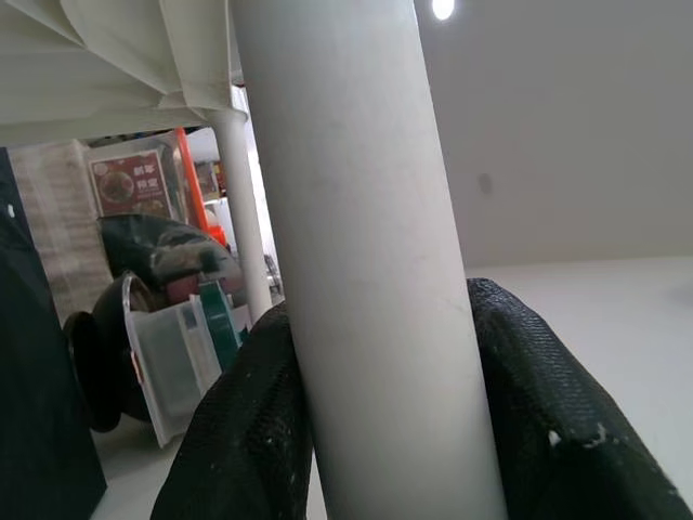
From where the picture was taken, point (474, 386) is about 6.6 cm away.
Of point (353, 224) and point (4, 211), the one nearer the lens is point (353, 224).
Point (382, 459) has a depth from the camera of 6.4 cm.
